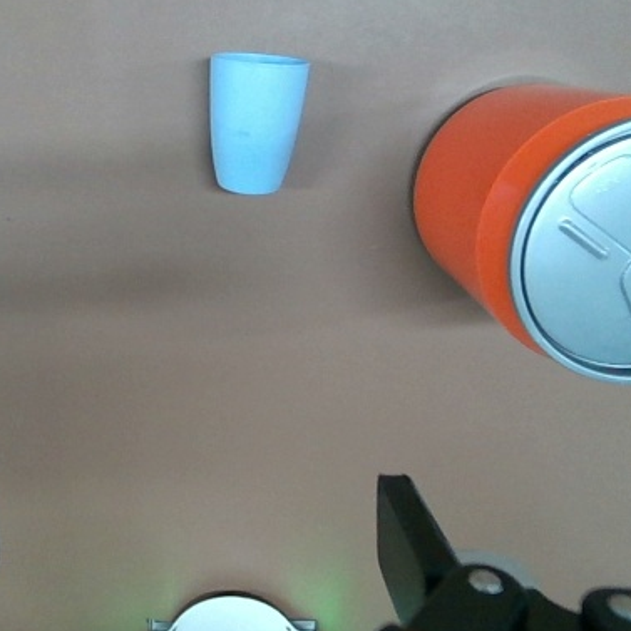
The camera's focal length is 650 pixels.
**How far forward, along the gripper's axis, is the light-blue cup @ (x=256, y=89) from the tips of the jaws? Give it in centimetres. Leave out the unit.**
34

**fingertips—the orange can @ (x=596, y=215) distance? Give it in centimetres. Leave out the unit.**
31

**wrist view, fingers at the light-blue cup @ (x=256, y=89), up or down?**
up

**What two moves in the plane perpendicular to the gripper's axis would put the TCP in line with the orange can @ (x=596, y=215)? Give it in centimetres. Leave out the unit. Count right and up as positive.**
+22, +6

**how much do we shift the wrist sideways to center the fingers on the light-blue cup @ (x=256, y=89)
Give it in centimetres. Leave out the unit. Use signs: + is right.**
+3

